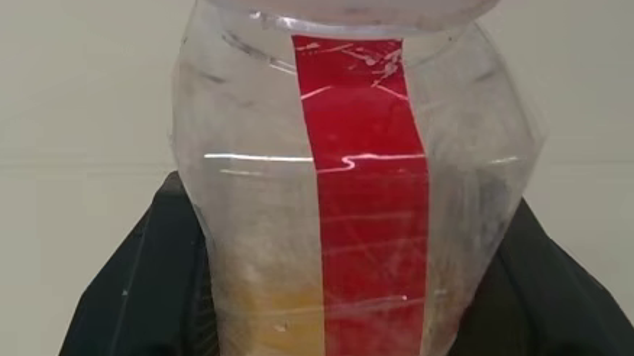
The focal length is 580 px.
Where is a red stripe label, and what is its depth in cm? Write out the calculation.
Position in the image: (366, 148)
Edge pixels: (322, 254), (426, 247)
Apparent size = √((426 − 322)² + (254 − 247)²) = 104 px
Actual size ≈ 1.1 cm
Depth = focal length × actual size ÷ apparent size = 580 × 1.1 ÷ 104 = 6.1 cm
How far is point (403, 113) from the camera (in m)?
0.065
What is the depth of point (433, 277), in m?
0.063
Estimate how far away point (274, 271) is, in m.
0.063
